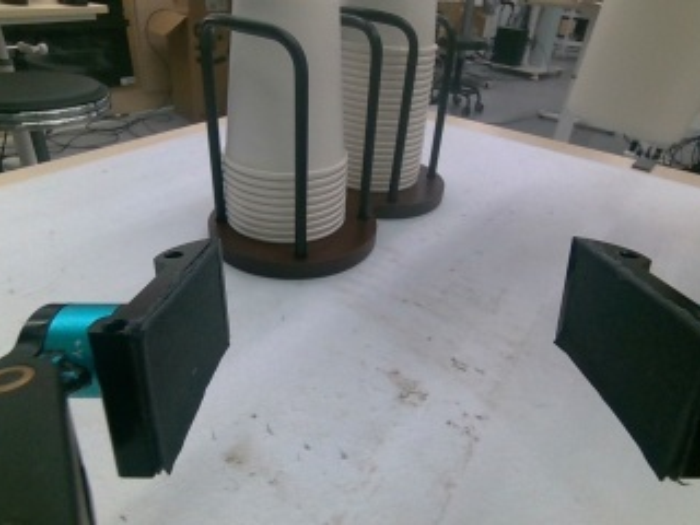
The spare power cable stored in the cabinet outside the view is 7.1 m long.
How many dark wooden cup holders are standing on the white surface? Two holders.
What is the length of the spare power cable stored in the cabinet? The spare power cable is 7.1 m long.
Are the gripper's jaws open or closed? The gripper's jaws are open.
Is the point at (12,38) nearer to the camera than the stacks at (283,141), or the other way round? stacks at (283,141)
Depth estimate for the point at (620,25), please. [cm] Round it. 20
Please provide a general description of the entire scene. A gripper with black finger pads is positioned over a white, somewhat soiled work surface, on which stacks of pale cups stand in racks with dark round bases and black rods. Another pale object is partly visible at the upper right. A round stool, a cardboard box and other furniture appear in the background.
